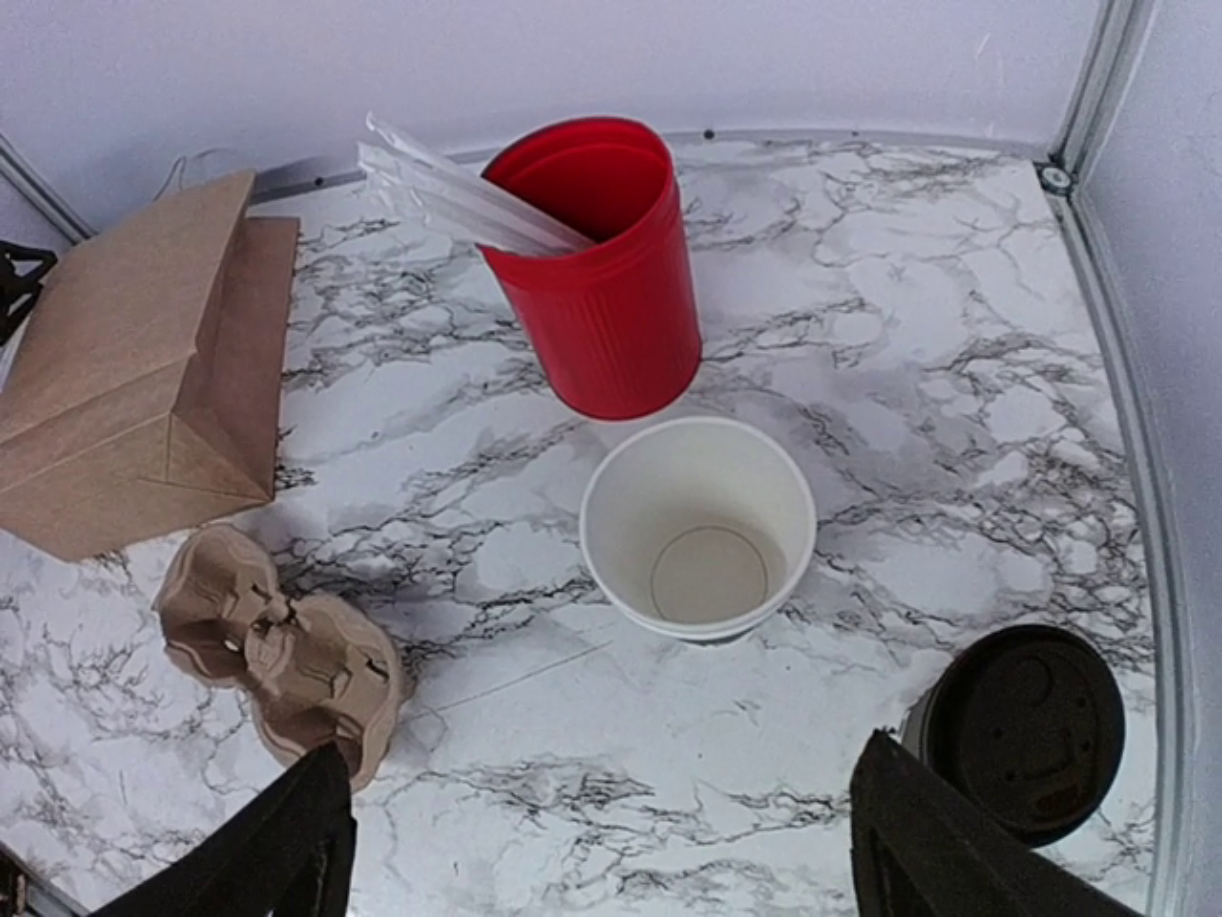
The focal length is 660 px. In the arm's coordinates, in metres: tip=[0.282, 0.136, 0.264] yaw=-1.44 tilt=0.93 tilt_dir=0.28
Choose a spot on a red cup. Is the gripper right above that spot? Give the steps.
Red cup: at (604, 310)
Where the gripper would land: (695, 765)
Error right in the image ~ -0.024 m
Error up in the image ~ 0.208 m
Image right, in the arm's axes = (cos(yaw), sin(yaw)) = (cos(-1.44), sin(-1.44)) = (0.130, -0.991)
Image up, in the arm's axes = (-sin(yaw), cos(yaw)) = (0.991, 0.130)
Move = error right * image right + error up * image up = -0.024 * (0.130, -0.991) + 0.208 * (0.991, 0.130) = (0.203, 0.051) m
Goal = tip + move = (0.282, 0.136) + (0.203, 0.051) = (0.485, 0.187) m
Distance to move = sqrt(0.203**2 + 0.051**2) = 0.209 m
Lined up (within 0.02 m)? 0.209 >= 0.02, so no
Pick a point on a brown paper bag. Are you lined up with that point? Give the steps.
Brown paper bag: at (142, 390)
Where the gripper would land: (695, 765)
Error right in the image ~ -0.337 m
Error up in the image ~ 0.211 m
Image right, in the arm's axes = (cos(yaw), sin(yaw)) = (cos(-1.44), sin(-1.44)) = (0.130, -0.991)
Image up, in the arm's axes = (-sin(yaw), cos(yaw)) = (0.991, 0.130)
Move = error right * image right + error up * image up = -0.337 * (0.130, -0.991) + 0.211 * (0.991, 0.130) = (0.165, 0.361) m
Goal = tip + move = (0.282, 0.136) + (0.165, 0.361) = (0.447, 0.497) m
Distance to move = sqrt(0.165**2 + 0.361**2) = 0.397 m
Lined up (within 0.02 m)? 0.397 >= 0.02, so no
